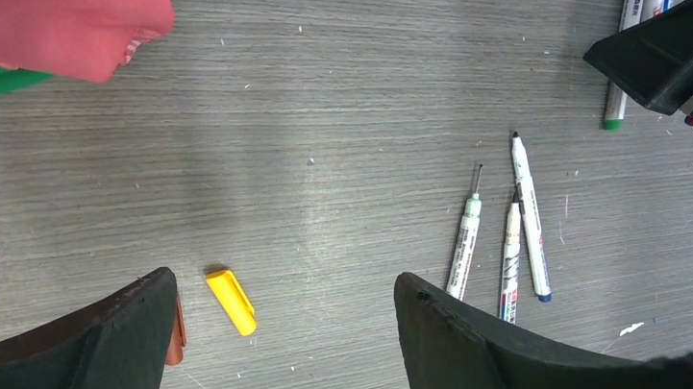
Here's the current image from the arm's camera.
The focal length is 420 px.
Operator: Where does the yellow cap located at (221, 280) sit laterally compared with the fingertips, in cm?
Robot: left: 3.5
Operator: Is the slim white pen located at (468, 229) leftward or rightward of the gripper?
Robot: right
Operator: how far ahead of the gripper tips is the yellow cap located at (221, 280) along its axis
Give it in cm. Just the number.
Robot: 4.3
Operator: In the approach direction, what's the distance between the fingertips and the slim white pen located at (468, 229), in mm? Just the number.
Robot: 93
